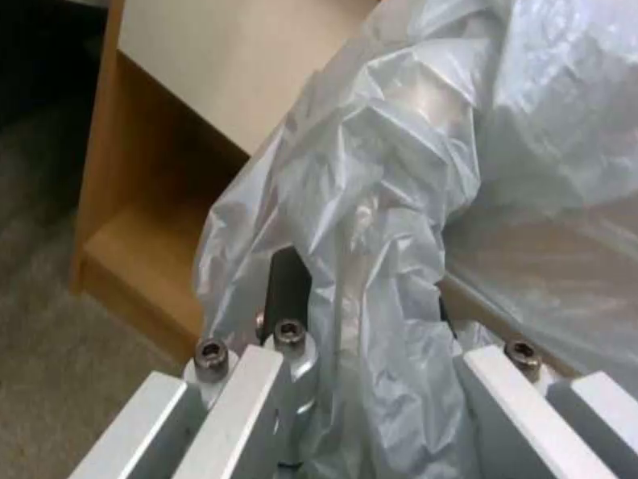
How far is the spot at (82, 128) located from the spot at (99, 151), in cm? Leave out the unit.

29.8

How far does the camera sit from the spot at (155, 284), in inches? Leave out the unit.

19.3

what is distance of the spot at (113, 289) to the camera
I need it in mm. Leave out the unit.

489

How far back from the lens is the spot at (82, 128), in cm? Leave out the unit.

64.3

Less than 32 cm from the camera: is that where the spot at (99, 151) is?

no

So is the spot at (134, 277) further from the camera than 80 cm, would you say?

no

